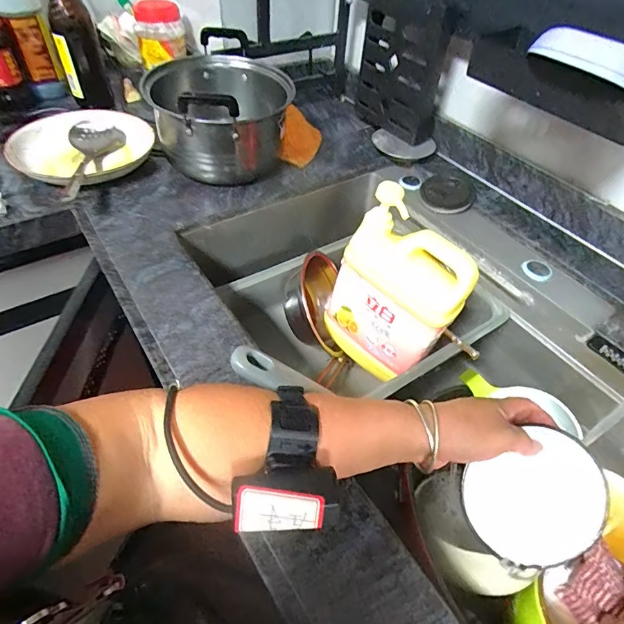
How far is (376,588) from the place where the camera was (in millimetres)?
304

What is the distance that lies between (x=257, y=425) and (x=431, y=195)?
19.56 inches

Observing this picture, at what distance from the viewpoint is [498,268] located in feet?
1.934

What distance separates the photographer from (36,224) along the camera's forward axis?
56.0 centimetres

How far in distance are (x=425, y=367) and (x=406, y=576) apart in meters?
0.249

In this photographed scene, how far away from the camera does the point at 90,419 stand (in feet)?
0.905

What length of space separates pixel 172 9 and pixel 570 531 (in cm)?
99.8

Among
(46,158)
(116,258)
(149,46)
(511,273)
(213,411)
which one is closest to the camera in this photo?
(213,411)

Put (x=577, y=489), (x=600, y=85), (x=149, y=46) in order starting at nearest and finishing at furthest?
(x=577, y=489) → (x=600, y=85) → (x=149, y=46)

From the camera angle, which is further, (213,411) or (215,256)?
(215,256)

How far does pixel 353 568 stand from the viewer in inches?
12.28

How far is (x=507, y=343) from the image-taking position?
24.07 inches

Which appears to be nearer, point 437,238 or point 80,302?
point 437,238

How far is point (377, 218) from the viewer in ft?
1.555

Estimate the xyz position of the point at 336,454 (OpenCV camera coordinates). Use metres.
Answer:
(0.018, 0.105, 0.312)

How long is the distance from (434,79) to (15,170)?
648 mm

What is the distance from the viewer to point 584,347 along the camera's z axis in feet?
1.746

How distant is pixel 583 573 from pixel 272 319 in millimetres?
473

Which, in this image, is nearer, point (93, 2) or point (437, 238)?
point (437, 238)

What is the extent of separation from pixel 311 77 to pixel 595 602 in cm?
90.7

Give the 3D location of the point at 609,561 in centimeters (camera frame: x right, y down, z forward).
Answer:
(27.3, 22.9, 38.8)

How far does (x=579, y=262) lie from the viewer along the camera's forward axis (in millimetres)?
576

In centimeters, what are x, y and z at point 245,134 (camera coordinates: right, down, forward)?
(-9.2, -24.7, 58.3)
